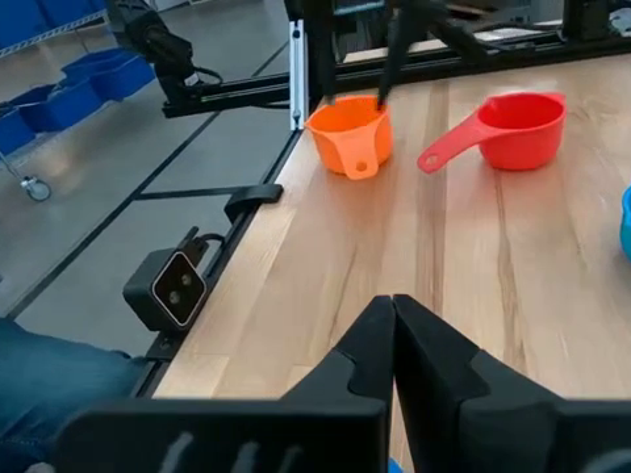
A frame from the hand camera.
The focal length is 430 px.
**Question:** After swapping the positions of the orange cup @ (350, 157) and the red cup @ (513, 135) in an editor, which side of the red cup @ (513, 135) is the orange cup @ (350, 157) on, right or left?
**Answer:** right

**Question:** Trimming one side off the image so that the red cup @ (513, 135) stays in, which side goes, the left or right?
**Answer:** left

